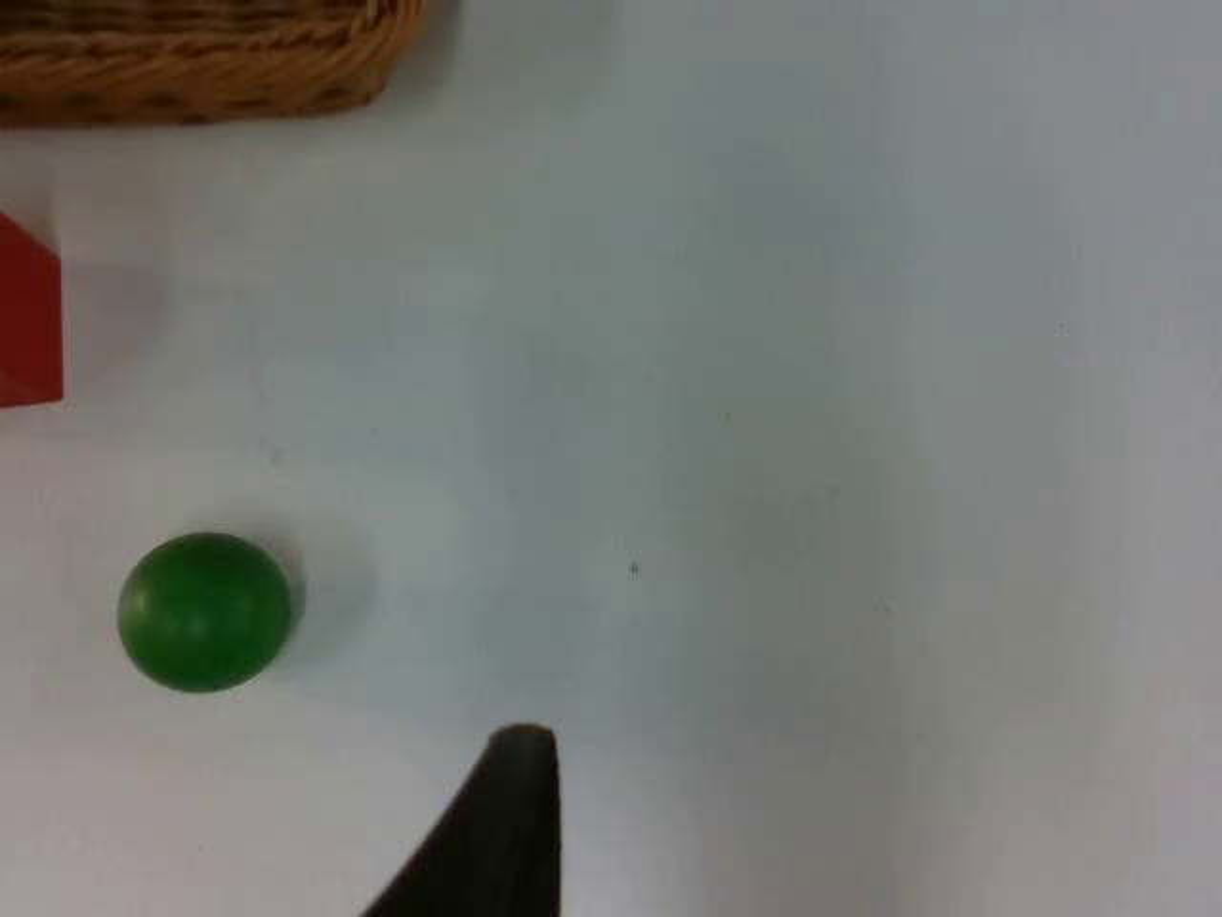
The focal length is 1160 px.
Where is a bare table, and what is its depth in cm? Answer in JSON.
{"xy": [860, 480], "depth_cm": 35.6}
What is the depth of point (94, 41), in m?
0.316
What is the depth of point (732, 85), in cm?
38.5
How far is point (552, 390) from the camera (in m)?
0.363
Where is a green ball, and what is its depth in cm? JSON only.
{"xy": [203, 608], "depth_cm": 31.2}
